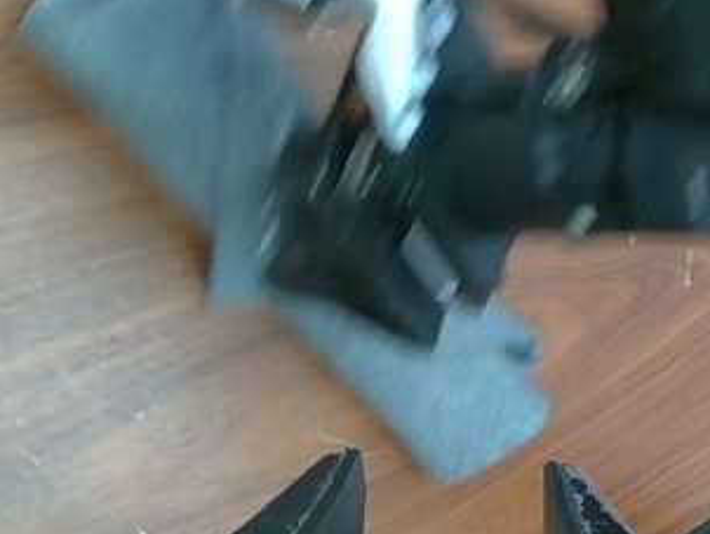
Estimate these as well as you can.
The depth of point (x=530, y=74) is 10.7 inches.
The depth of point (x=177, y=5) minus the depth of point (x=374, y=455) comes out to -3.2 inches.
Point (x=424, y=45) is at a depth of 10.4 inches.
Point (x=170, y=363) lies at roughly 14.5 inches from the camera.
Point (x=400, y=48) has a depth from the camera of 9.7 inches.
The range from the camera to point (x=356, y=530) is 5.3 inches.
